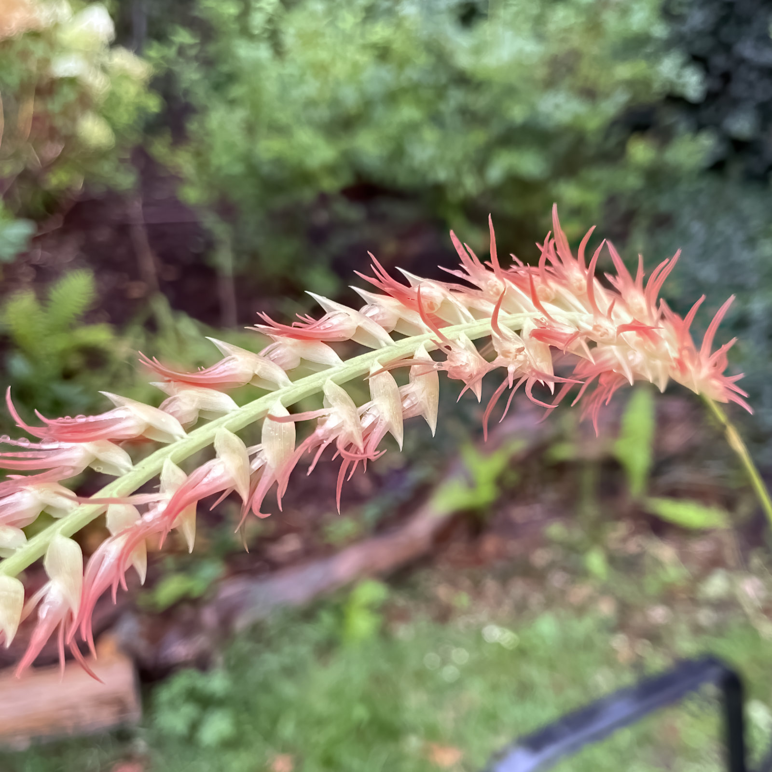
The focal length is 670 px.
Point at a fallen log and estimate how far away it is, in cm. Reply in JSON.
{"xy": [316, 573], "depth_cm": 127.9}
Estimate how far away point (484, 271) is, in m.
0.499
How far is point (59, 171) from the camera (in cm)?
132.9
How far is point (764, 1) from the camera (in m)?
0.982
